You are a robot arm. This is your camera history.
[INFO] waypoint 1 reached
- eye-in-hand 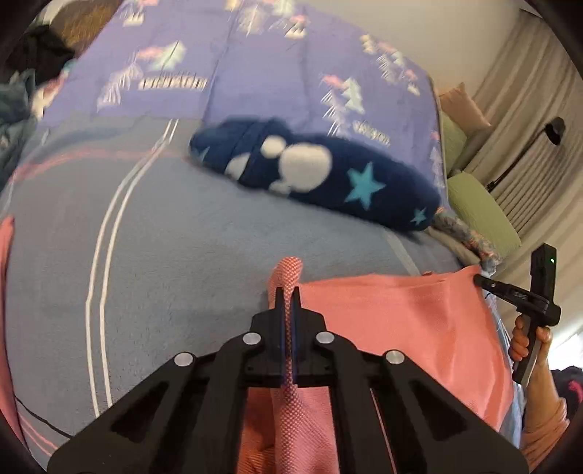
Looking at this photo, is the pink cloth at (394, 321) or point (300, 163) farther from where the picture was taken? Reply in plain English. In this photo, of the pink cloth at (394, 321) and point (300, 163), the more distant one is point (300, 163).
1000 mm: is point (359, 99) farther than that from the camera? Nope
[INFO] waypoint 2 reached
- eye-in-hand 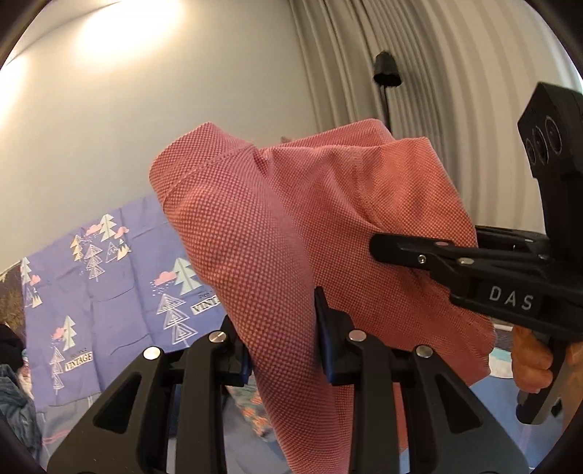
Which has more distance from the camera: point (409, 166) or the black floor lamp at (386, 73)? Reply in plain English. In terms of distance to the camera, between the black floor lamp at (386, 73) and point (409, 166) the larger belongs to the black floor lamp at (386, 73).
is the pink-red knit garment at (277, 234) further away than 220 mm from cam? Nope
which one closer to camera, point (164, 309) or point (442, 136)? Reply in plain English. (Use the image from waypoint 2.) Of point (164, 309) and point (442, 136), nearest the camera position is point (164, 309).
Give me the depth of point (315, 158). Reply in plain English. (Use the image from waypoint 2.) The z-distance from the camera to point (315, 158) is 152 mm.
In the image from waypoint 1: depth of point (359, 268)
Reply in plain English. The camera's distance to point (359, 268) comes out to 210 mm.
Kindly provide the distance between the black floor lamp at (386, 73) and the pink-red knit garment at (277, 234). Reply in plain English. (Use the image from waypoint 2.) Measured in 3D, the distance from the black floor lamp at (386, 73) to the pink-red knit garment at (277, 234) is 931 mm.
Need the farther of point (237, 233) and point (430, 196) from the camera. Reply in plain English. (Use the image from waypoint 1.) Comparing point (237, 233) with point (430, 196), the object at greater depth is point (430, 196).
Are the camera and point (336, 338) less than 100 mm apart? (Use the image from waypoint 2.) Yep
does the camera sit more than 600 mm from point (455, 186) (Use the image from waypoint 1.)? Yep
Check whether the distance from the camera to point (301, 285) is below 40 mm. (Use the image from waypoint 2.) Nope
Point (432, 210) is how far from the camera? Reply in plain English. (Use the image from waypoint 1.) From where the picture was taken, point (432, 210) is about 276 mm away.
